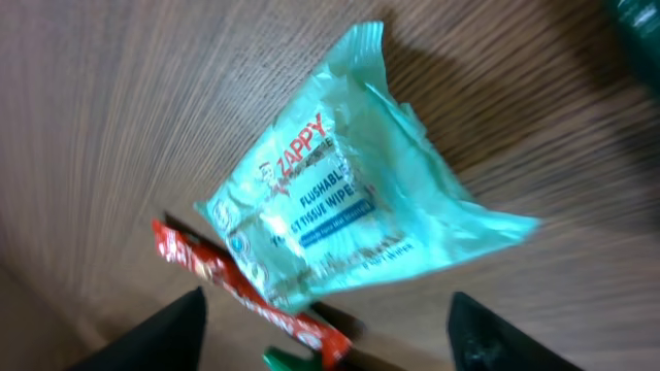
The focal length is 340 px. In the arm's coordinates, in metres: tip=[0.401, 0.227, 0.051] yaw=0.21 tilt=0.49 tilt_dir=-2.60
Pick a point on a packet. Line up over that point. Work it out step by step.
Packet: pixel (342, 211)
Spot straight below the gripper: (365, 242)
Error right in the image ≈ -0.009 m
Error up in the image ≈ 0.010 m
Image right, in the arm's axes = (cos(yaw), sin(yaw)) = (cos(0.21), sin(0.21)) = (0.978, 0.208)
Image up, in the arm's axes = (-sin(yaw), cos(yaw)) = (-0.208, 0.978)
Move = error right × image right + error up × image up = -0.009 × (0.978, 0.208) + 0.010 × (-0.208, 0.978) = (-0.011, 0.008) m
New position = tip + move = (0.401, 0.227) + (-0.011, 0.008) = (0.390, 0.235) m
Distance to move = √((-0.011)² + 0.008²) = 0.014 m
Lined up to begin with (within 0.02 m)? 0.014 < 0.02, so yes
